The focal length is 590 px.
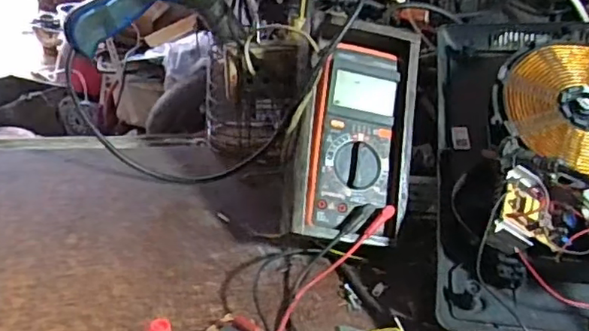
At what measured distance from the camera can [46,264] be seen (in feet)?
1.622

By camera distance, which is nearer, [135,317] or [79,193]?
[135,317]

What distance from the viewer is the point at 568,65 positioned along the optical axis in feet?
1.882

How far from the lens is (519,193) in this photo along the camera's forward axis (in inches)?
18.92

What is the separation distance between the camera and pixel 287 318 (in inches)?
18.63

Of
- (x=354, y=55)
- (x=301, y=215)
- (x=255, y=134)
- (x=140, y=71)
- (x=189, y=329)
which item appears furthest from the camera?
(x=140, y=71)

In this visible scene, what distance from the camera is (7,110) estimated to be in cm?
211.1

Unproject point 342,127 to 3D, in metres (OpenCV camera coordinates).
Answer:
(0.044, -0.035, 0.548)

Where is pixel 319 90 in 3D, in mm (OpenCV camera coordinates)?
(23, -69, 547)

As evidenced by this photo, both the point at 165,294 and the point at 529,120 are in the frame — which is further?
the point at 529,120

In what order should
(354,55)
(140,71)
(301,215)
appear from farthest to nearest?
(140,71) → (354,55) → (301,215)

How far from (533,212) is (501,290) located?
0.228ft

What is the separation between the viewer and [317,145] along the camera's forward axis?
54.0 cm

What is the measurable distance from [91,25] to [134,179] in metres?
0.153

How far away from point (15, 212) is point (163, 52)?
161.0 centimetres

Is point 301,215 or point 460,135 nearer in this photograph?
point 301,215

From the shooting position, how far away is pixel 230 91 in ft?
1.990

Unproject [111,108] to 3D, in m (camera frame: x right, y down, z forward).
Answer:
(-0.663, -0.207, 2.164)

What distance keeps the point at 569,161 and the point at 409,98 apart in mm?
155

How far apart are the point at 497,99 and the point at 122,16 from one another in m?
0.360

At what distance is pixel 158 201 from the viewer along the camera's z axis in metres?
0.577

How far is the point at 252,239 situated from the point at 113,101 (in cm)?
173.8

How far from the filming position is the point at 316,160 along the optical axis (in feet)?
1.762
